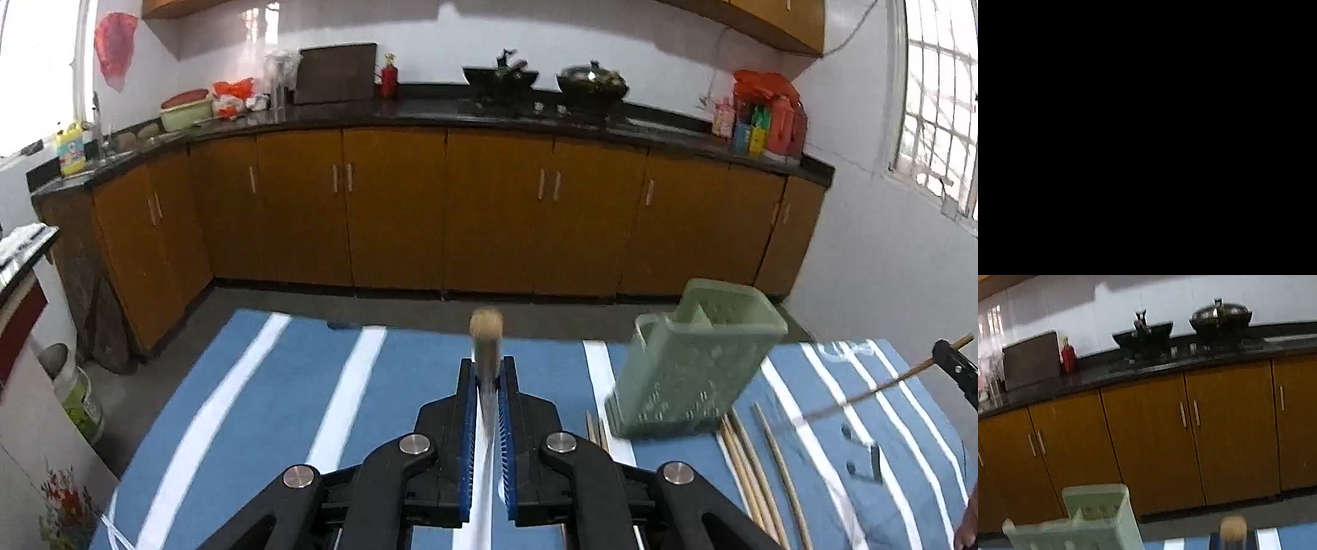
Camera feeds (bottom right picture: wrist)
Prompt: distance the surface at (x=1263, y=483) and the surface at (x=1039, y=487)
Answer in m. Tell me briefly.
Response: Roughly 1.15 metres in a straight line.

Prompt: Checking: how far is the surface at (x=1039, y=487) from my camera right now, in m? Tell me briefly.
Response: It's roughly 1.59 metres from the lens.

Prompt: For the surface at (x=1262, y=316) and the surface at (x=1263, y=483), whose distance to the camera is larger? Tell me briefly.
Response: The surface at (x=1262, y=316) is further.

